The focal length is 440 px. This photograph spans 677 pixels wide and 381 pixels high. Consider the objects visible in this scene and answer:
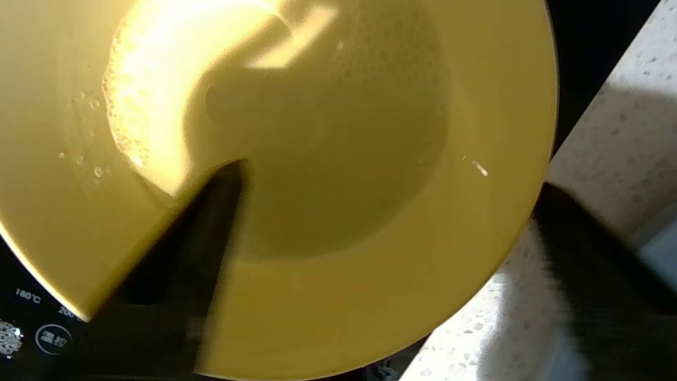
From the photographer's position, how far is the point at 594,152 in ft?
0.473

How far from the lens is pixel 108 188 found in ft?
0.434

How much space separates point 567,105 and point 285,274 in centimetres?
10.5

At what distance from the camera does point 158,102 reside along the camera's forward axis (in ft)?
0.446

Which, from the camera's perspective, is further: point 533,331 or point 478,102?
point 533,331

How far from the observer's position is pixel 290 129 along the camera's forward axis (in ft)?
0.453

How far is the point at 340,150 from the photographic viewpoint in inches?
5.44

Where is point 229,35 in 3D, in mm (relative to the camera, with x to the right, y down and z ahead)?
(-33, -46, 133)

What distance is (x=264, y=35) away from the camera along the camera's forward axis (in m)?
0.133

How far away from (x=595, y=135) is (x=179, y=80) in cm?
13.4

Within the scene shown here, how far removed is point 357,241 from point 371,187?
0.018 meters

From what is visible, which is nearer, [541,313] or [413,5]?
[413,5]

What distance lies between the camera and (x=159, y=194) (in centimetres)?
13.9

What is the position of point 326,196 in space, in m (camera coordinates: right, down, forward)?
(-0.004, 0.002, 0.140)

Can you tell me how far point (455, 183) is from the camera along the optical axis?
129mm

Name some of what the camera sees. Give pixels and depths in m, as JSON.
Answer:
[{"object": "yellow bowl", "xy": [253, 155], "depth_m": 0.139}]

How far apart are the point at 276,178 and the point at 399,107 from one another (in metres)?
0.044
